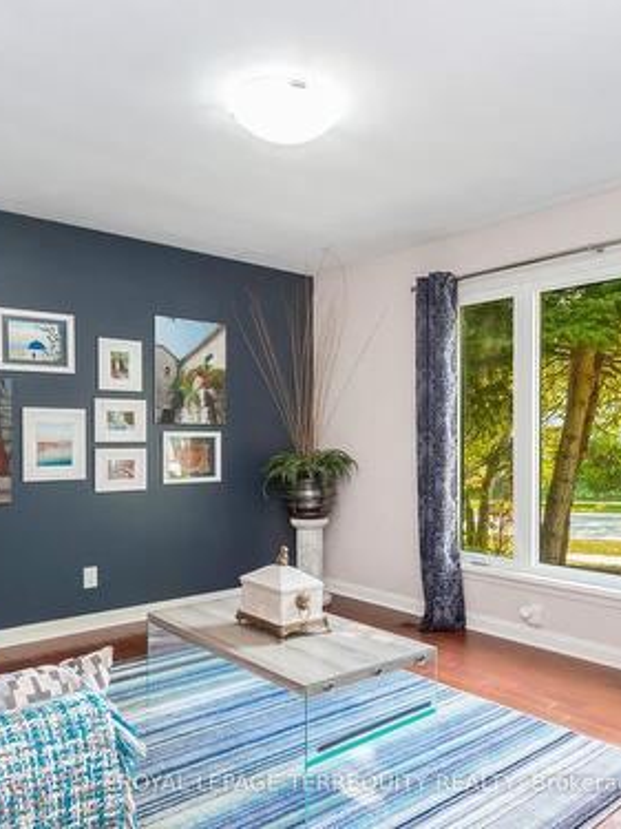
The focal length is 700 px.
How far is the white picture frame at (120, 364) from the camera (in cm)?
428.1
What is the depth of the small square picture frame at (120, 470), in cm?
428.9
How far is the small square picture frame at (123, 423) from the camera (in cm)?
428.1
